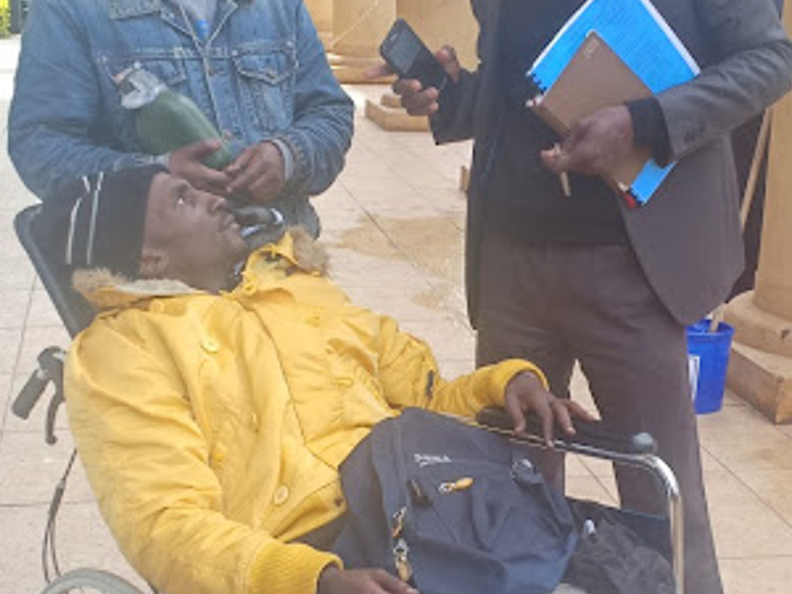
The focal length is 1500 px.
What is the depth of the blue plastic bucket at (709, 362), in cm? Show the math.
Edge pixels: (709, 319), (709, 415)
True size: about 30.9 cm
Apparent size = 415 - 319 = 96 px
Depth = focal length * true size / apparent size = 1500 * 30.9 / 96 = 482.8 cm
